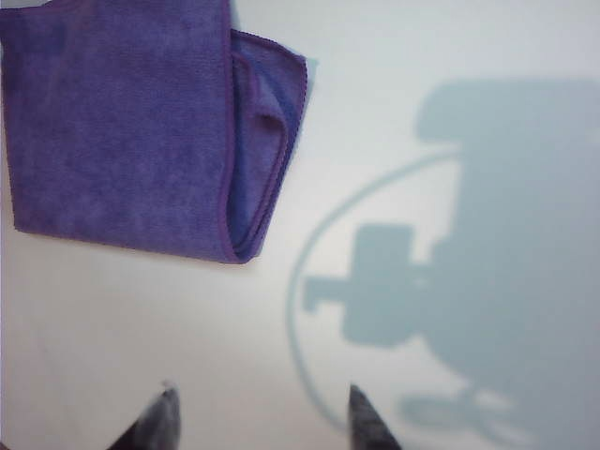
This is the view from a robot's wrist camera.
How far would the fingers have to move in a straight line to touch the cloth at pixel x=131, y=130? 20.6 cm.
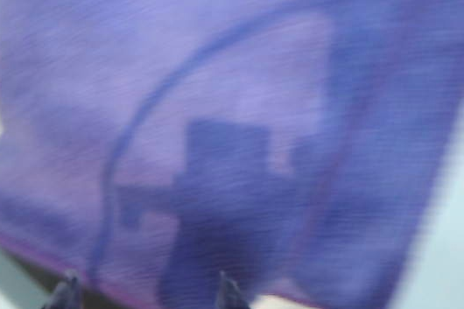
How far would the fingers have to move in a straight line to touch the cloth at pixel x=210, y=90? 6.3 cm.
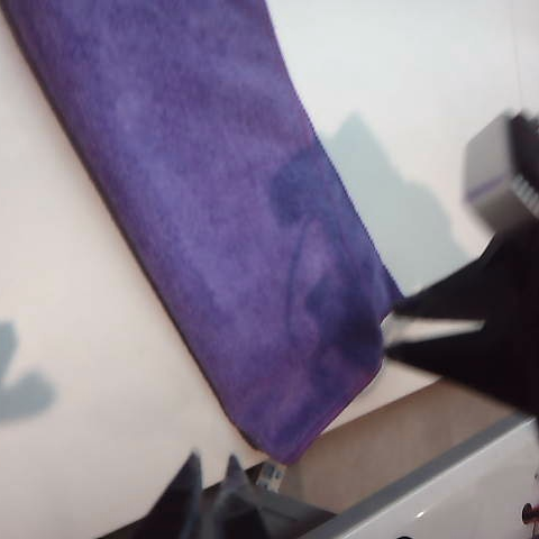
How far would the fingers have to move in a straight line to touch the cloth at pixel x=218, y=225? 20.4 cm.
